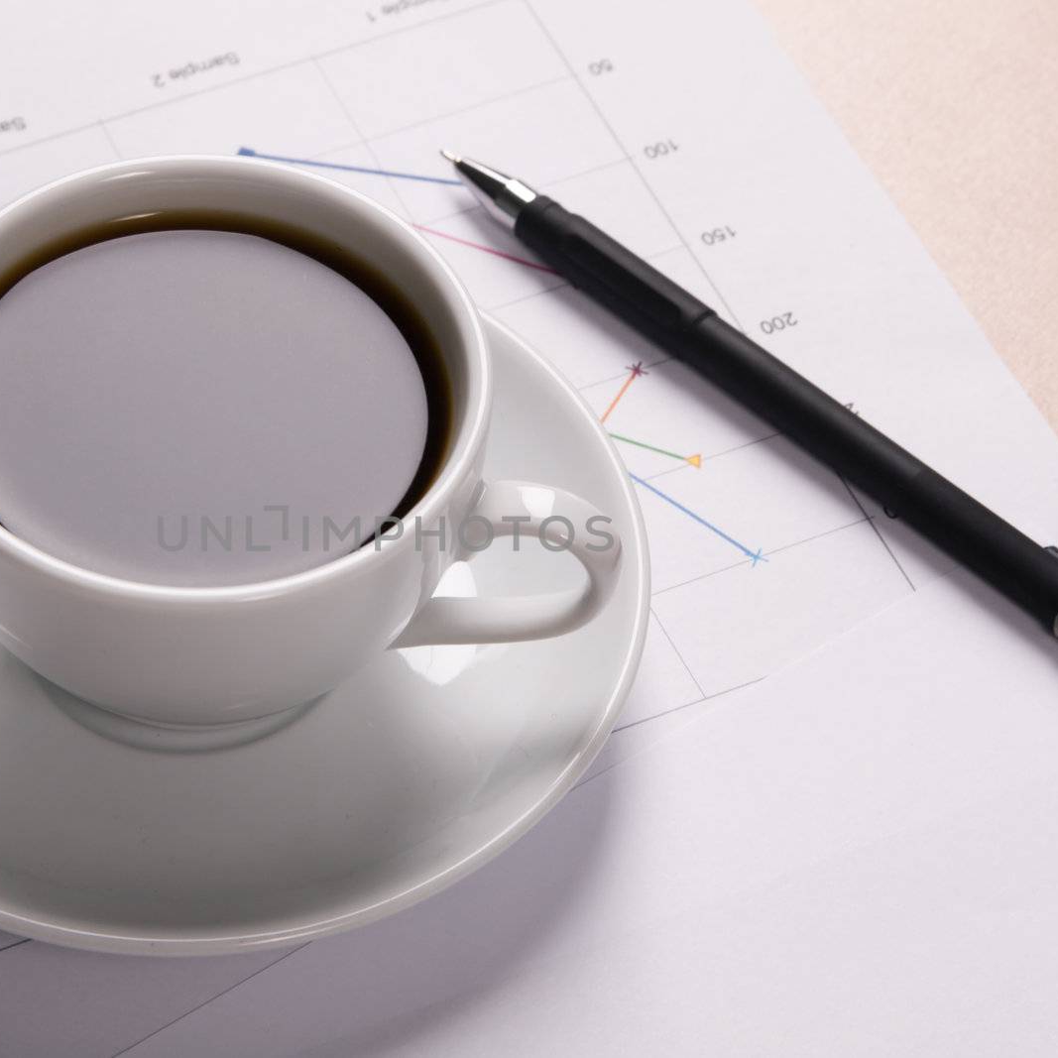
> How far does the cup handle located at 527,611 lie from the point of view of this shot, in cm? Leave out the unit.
30.2
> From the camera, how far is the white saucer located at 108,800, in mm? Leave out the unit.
303
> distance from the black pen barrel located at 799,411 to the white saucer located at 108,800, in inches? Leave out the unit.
5.6
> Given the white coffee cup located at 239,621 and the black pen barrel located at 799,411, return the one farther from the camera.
black pen barrel
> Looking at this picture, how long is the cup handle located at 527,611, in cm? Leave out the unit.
3.4
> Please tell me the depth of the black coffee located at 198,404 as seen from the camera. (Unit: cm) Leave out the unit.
28.7
